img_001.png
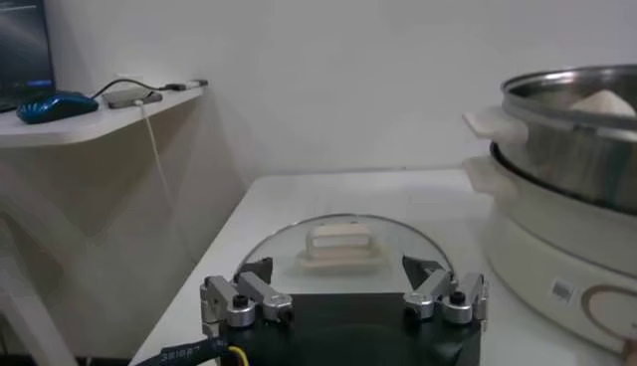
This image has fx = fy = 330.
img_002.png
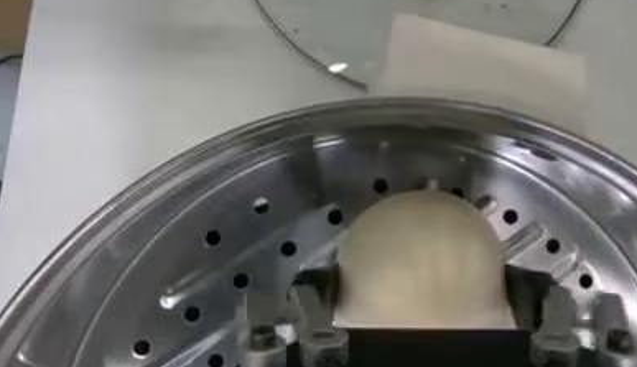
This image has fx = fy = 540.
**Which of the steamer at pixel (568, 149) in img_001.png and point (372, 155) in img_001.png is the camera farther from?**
point (372, 155) in img_001.png

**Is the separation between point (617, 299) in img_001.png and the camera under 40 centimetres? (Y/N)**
Y

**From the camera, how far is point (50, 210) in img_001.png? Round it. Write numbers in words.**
eighty-nine centimetres

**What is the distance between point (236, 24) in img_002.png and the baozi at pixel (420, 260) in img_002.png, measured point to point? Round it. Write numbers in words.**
twenty-five centimetres

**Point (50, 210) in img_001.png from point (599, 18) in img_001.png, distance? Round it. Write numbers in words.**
one hundred thirty-one centimetres

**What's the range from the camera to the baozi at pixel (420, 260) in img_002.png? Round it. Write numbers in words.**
twenty-one centimetres

